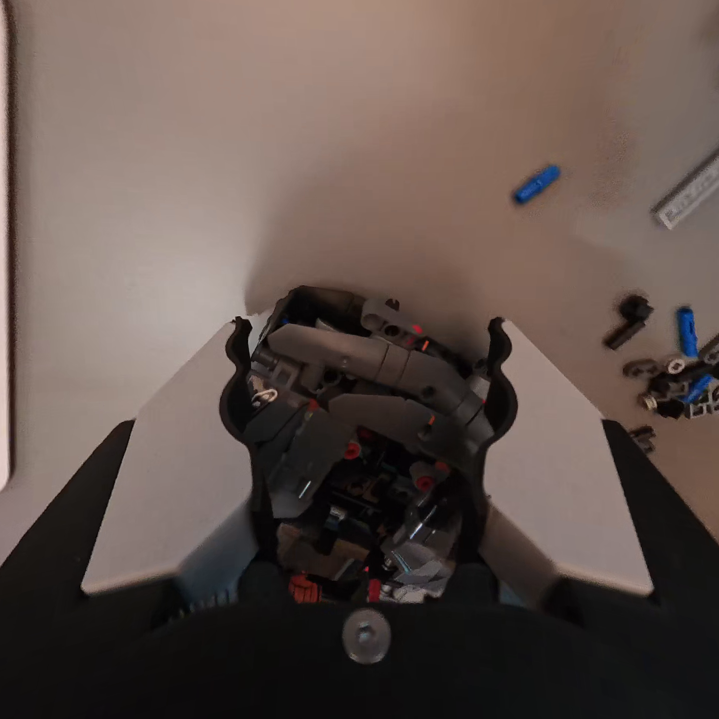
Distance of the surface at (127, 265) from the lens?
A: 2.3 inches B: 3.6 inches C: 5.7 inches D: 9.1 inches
C
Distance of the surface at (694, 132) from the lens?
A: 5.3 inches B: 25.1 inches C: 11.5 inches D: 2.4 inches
A
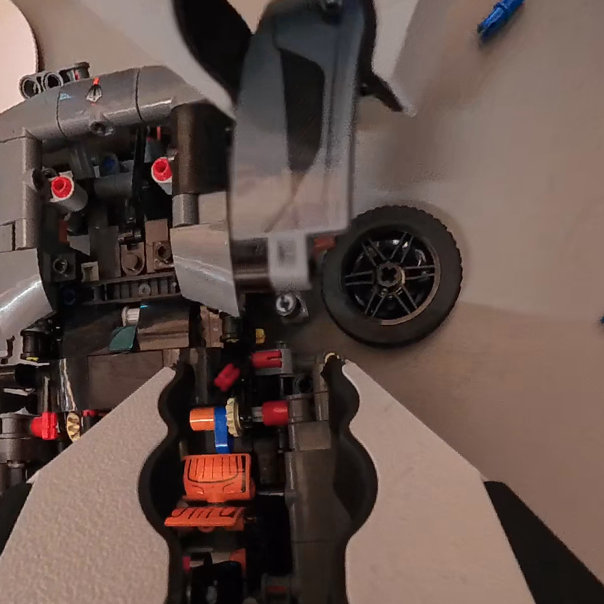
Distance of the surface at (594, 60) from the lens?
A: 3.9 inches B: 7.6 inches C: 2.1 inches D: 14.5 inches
B
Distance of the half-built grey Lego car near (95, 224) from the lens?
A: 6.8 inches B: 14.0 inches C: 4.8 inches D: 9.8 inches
A
